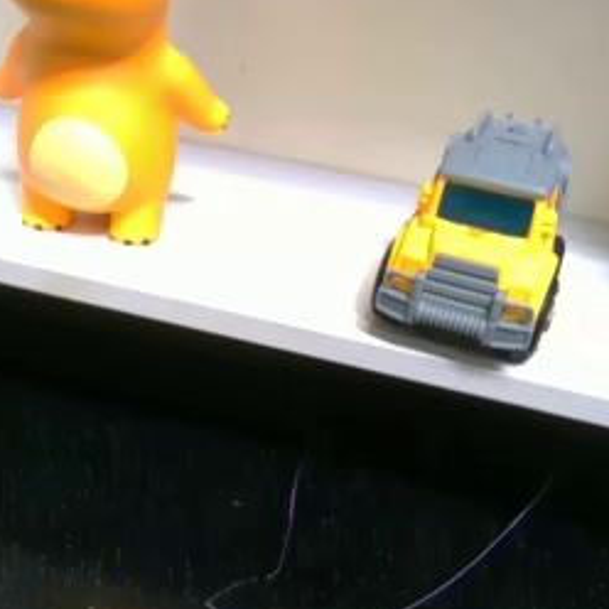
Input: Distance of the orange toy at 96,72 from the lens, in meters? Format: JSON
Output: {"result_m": 0.303}
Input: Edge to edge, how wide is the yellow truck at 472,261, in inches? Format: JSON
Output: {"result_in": 2.1}
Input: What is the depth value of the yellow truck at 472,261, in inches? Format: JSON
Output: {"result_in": 10.7}
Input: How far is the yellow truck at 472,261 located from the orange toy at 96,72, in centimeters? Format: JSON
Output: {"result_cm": 15.9}
